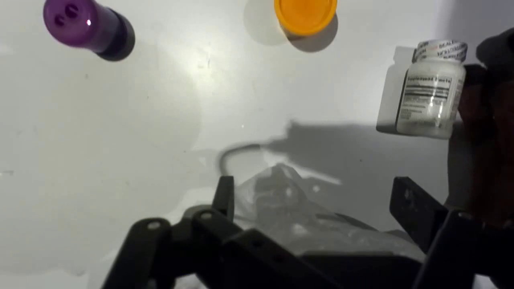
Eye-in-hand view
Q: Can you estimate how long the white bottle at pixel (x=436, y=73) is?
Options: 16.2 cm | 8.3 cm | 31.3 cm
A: 8.3 cm
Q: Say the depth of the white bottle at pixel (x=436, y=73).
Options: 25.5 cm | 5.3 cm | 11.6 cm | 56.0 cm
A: 25.5 cm
